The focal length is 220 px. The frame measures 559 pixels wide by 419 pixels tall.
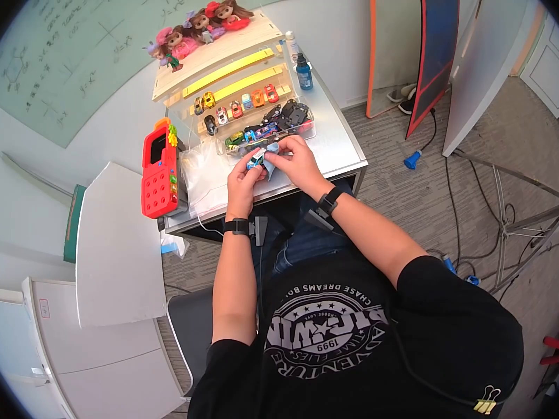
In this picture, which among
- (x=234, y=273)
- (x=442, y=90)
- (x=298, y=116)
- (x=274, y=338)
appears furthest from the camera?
(x=442, y=90)

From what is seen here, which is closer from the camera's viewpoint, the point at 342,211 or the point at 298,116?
the point at 342,211

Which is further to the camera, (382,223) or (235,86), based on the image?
(235,86)

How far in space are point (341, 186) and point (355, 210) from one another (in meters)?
0.246

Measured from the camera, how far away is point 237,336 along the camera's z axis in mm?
330

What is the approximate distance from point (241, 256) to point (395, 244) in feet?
1.005

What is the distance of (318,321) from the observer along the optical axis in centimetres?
29.9

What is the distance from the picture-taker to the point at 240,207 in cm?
46.2

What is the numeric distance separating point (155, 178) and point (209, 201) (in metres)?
0.171

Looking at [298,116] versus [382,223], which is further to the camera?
[298,116]

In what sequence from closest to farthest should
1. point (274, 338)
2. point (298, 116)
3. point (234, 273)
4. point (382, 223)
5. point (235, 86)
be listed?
point (274, 338) < point (382, 223) < point (234, 273) < point (298, 116) < point (235, 86)

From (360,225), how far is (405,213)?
0.897 m

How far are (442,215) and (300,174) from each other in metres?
1.121

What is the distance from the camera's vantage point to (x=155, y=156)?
59.6cm

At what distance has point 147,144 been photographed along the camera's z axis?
567mm

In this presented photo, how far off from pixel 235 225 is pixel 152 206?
24.5 centimetres

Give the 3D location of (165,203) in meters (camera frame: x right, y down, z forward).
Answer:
(-0.286, -0.014, 0.486)

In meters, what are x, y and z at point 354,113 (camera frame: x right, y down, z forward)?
(0.542, -0.688, 1.372)

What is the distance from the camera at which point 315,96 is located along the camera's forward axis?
58.5 centimetres

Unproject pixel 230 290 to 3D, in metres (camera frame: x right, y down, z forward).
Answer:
(-0.096, 0.160, 0.395)

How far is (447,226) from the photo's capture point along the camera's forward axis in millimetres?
1013

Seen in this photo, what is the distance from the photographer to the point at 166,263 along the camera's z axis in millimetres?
1360

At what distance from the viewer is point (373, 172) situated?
1.177m
